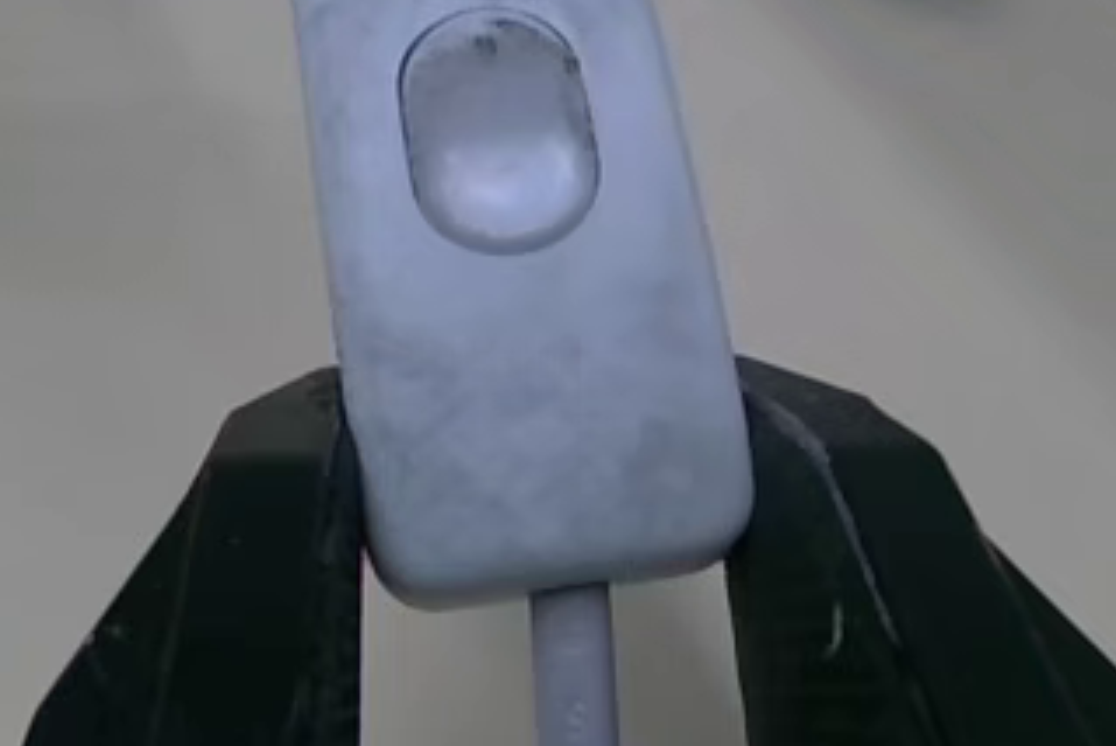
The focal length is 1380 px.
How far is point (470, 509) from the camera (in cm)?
8.2
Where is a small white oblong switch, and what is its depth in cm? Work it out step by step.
Position in the image: (502, 183)
Edge pixels: (408, 146), (587, 117)
Span in the image = sqrt((587 - 408)^2 + (146 - 117)^2) = 181 px
Actual span ≈ 1.2 cm
Depth = focal length * actual span / span in the image = 1380 * 1.2 / 181 = 9.1 cm
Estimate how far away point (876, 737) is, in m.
0.066
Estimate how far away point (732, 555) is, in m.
0.087
